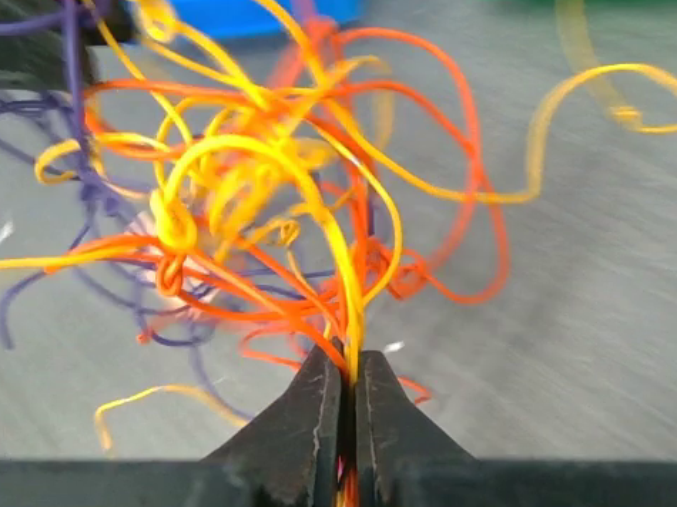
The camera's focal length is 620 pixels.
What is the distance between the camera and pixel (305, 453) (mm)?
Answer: 82 mm
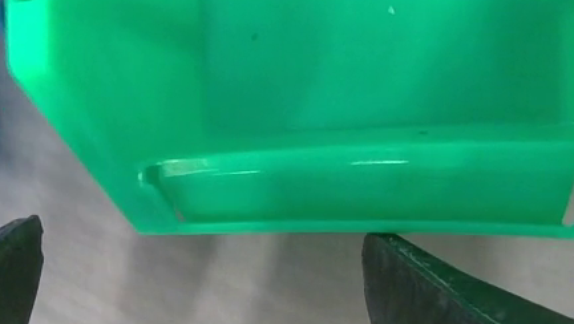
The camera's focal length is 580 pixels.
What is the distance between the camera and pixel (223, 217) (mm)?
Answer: 141 mm
